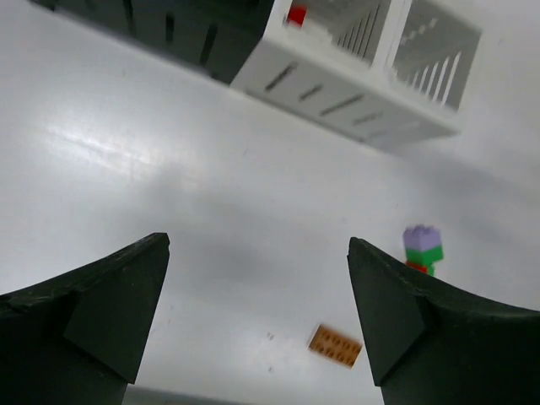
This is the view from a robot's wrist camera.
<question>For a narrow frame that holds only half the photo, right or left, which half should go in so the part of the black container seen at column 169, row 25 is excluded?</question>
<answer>right</answer>
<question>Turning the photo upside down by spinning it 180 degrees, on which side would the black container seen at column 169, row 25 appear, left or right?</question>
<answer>right</answer>
